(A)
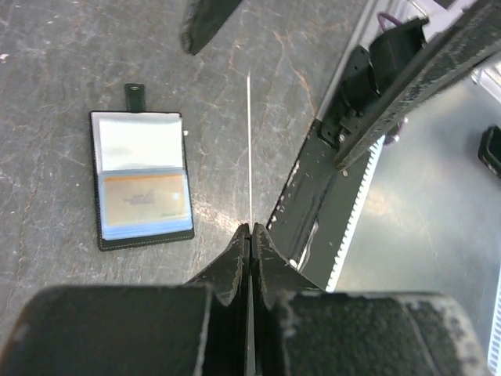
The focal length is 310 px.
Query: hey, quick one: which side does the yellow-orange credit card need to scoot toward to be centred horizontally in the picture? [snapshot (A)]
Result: right
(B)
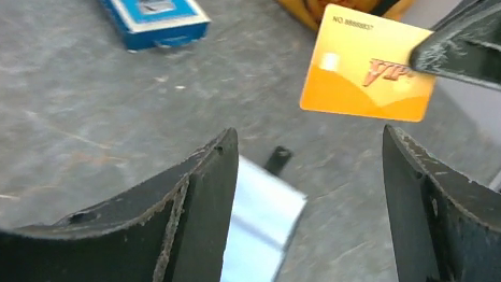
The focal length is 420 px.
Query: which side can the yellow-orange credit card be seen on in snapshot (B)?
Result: right
